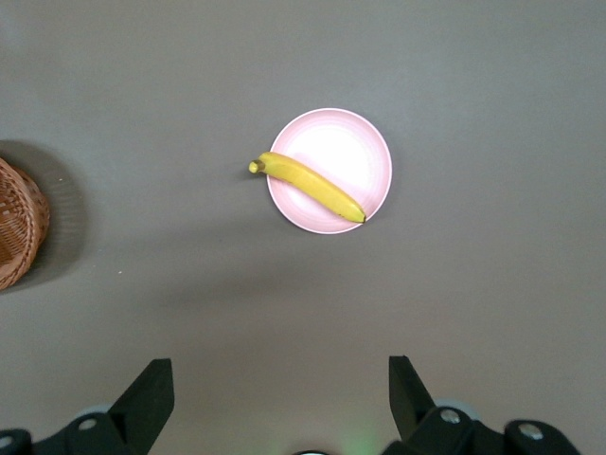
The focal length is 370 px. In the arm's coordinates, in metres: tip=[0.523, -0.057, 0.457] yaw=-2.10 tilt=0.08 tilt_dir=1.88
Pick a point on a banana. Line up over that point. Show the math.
Banana: pixel (280, 166)
Where the gripper would land: (310, 217)
Gap right in the picture ≈ -0.043 m
Gap up in the picture ≈ 0.083 m
Picture right, in the arm's axes = (cos(yaw), sin(yaw)) = (cos(-2.10), sin(-2.10)) = (-0.505, -0.863)
Picture up, in the arm's axes = (-sin(yaw), cos(yaw)) = (0.863, -0.505)
Move = gap right · picture right + gap up · picture up = -0.043 · (-0.505, -0.863) + 0.083 · (0.863, -0.505) = (0.093, -0.005) m
New position = tip + move = (0.523, -0.057) + (0.093, -0.005) = (0.616, -0.062) m
Length of the move = √(0.093² + (-0.005)²) = 0.093 m
Lined up before moving (within 0.02 m)? 0.093 ≥ 0.02, so no
